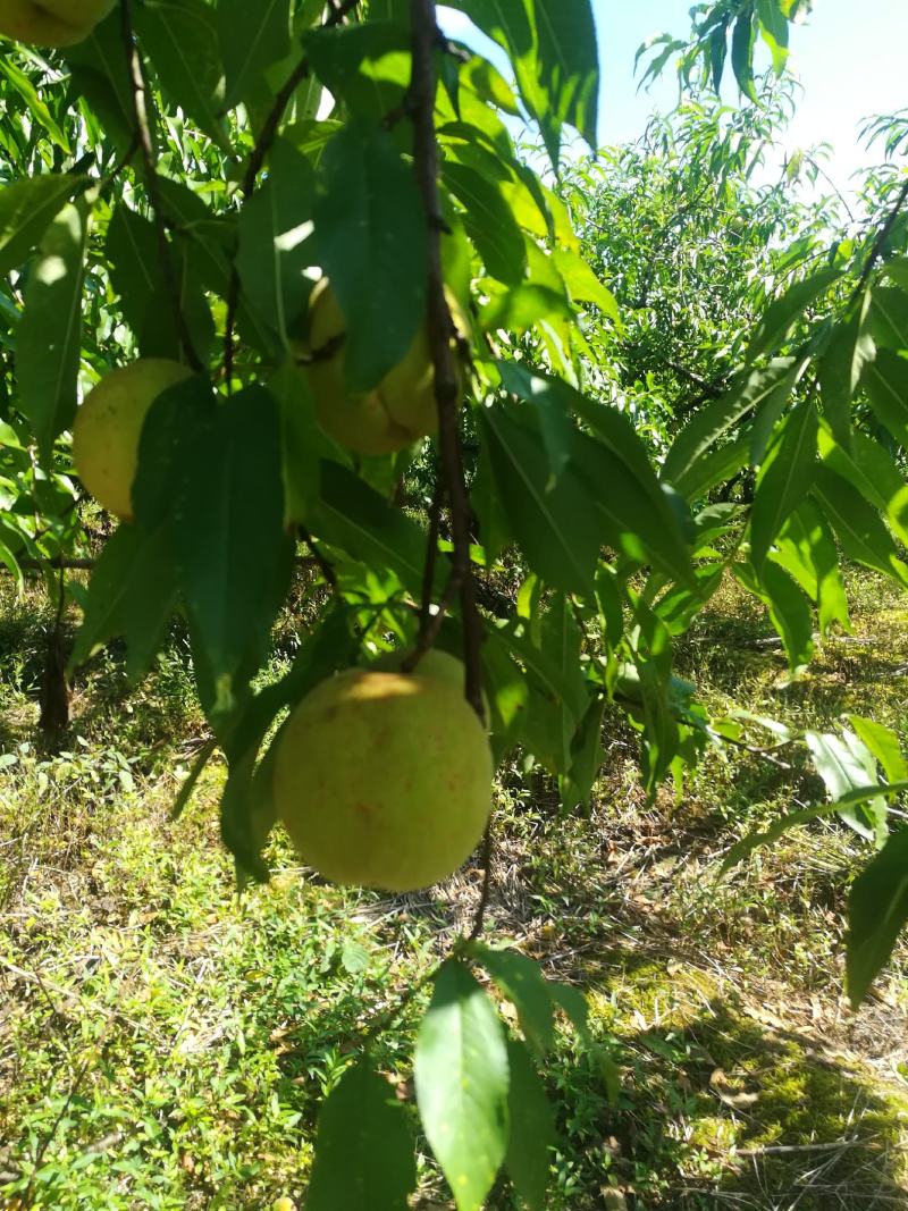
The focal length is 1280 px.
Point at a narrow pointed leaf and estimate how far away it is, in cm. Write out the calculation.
Position in the image: (52, 328)
Opposite edges: (42, 459), (65, 207)
Size in the image = √((65 − 42)² + (459 − 207)²) = 253 px
True size ≈ 10.7 cm
Depth = focal length × true size / size in the image = 1280 × 10.7 / 253 = 54.1 cm
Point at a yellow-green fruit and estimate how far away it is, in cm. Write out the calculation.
Position in the image: (383, 779)
Opposite edges: (346, 672), (419, 885)
Size in the image = √((419 − 346)² + (885 − 672)²) = 225 px
True size ≈ 7.3 cm
Depth = focal length × true size / size in the image = 1280 × 7.3 / 225 = 41.5 cm
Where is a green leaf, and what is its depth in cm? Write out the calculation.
Position in the image: (232, 538)
Opposite edges: (224, 712), (238, 393)
Size in the image = √((238 − 224)² + (712 − 393)²) = 319 px
True size ≈ 9.8 cm
Depth = focal length × true size / size in the image = 1280 × 9.8 / 319 = 39.3 cm
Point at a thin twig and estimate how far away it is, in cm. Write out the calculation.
Position in the image: (428, 581)
Opposite edges: (411, 671), (439, 482)
Size in the image = √((439 − 411)² + (671 − 482)²) = 191 px
True size ≈ 6.5 cm
Depth = focal length × true size / size in the image = 1280 × 6.5 / 191 = 43.6 cm
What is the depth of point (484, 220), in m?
0.552
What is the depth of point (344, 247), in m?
0.388
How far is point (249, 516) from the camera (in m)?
0.393
